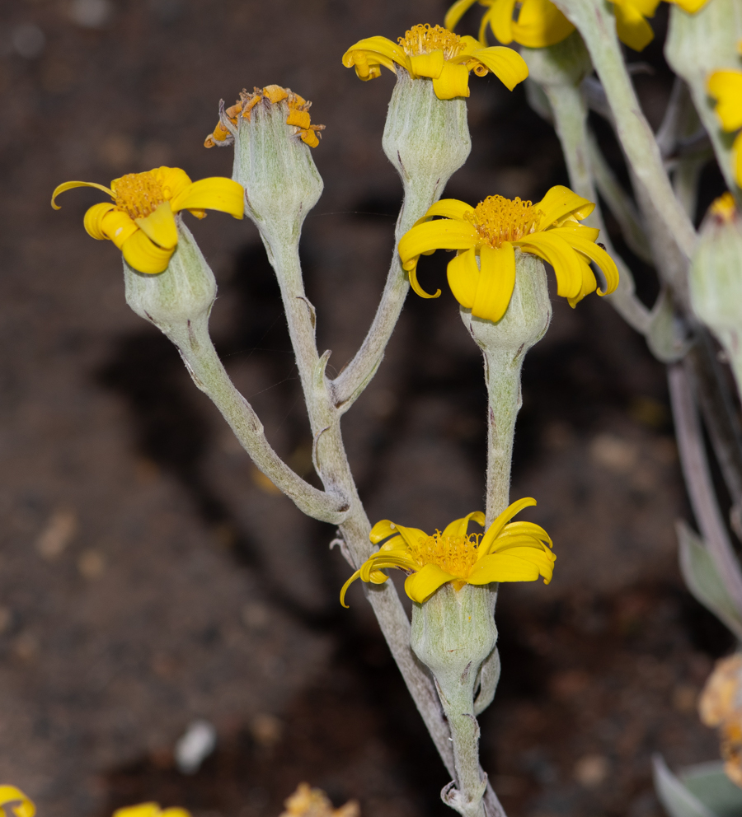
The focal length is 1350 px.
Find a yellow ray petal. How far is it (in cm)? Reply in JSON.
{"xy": [495, 282], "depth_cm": 14.2}
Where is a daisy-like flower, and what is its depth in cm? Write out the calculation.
Position in the image: (503, 243)
Edges: (399, 249), (603, 249)
Size in pixels = 603 - 399 = 204 px
Real size ≈ 2.2 cm
Depth = focal length * real size / size in pixels = 1350 * 2.2 / 204 = 14.6 cm
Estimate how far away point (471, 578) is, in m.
0.14
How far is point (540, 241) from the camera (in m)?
0.14
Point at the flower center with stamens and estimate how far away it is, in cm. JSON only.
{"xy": [504, 219], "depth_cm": 14.5}
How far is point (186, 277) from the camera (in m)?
0.15
